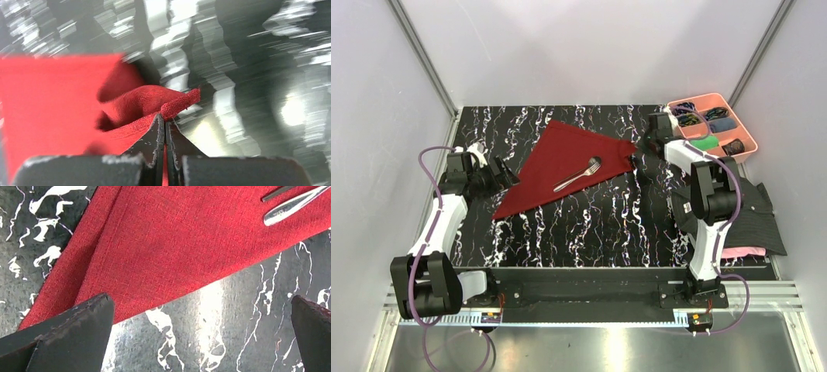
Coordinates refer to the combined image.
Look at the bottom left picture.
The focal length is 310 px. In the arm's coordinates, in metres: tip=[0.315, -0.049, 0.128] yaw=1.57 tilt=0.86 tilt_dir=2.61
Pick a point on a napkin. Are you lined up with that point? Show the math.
Napkin: at (192, 204)
Where the gripper would land, going straight down: (135, 266)
Offset right in the image ≈ 0.052 m
Offset up in the image ≈ 0.050 m
Image right, in the arm's axes = (cos(yaw), sin(yaw)) = (cos(1.57), sin(1.57)) = (0.001, 1.000)
Image up, in the arm's axes = (-sin(yaw), cos(yaw)) = (-1.000, 0.001)
Move = offset right · image right + offset up · image up = 0.052 · (0.001, 1.000) + 0.050 · (-1.000, 0.001) = (-0.050, 0.052) m
Target = tip + move = (0.315, -0.049) + (-0.050, 0.052) = (0.265, 0.003) m
Length of the move = √((-0.050)² + 0.052²) = 0.072 m
Lined up (within 0.02 m)? 0.072 ≥ 0.02, so no
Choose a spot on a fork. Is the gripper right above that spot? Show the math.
Fork: at (324, 188)
Where the gripper would land, going straight down: (135, 266)
Offset right in the image ≈ 0.210 m
Offset up in the image ≈ 0.072 m
Image right, in the arm's axes = (cos(yaw), sin(yaw)) = (cos(1.57), sin(1.57)) = (0.001, 1.000)
Image up, in the arm's axes = (-sin(yaw), cos(yaw)) = (-1.000, 0.001)
Move = offset right · image right + offset up · image up = 0.210 · (0.001, 1.000) + 0.072 · (-1.000, 0.001) = (-0.072, 0.210) m
Target = tip + move = (0.315, -0.049) + (-0.072, 0.210) = (0.243, 0.161) m
Length of the move = √((-0.072)² + 0.210²) = 0.222 m
Lined up (within 0.02 m)? 0.222 ≥ 0.02, so no
